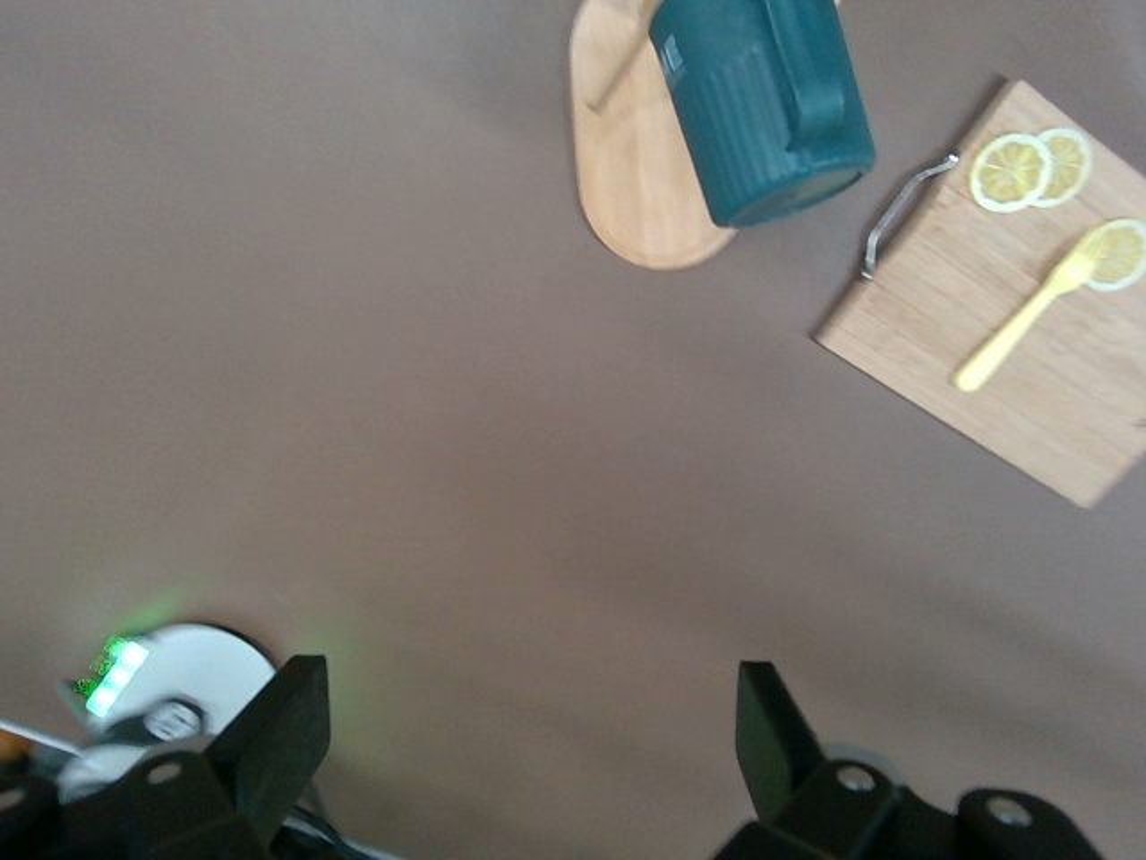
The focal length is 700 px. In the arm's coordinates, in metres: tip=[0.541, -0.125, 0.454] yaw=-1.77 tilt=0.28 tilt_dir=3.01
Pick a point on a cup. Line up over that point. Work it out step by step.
Cup: pixel (761, 104)
Going straight down, the gripper lands at: (553, 314)
Error right in the picture ≈ 0.093 m
Error up in the picture ≈ 0.140 m
Picture right, in the arm's axes = (cos(yaw), sin(yaw)) = (cos(-1.77), sin(-1.77)) = (-0.198, -0.980)
Picture up, in the arm's axes = (-sin(yaw), cos(yaw)) = (0.980, -0.198)
Move = error right × picture right + error up × picture up = 0.093 × (-0.198, -0.980) + 0.140 × (0.980, -0.198) = (0.119, -0.119) m
Goal = tip + move = (0.541, -0.125) + (0.119, -0.119) = (0.660, -0.244) m
Length of the move = √(0.119² + (-0.119)²) = 0.168 m
Lined up before the move (within 0.02 m)? 0.168 ≥ 0.02, so no
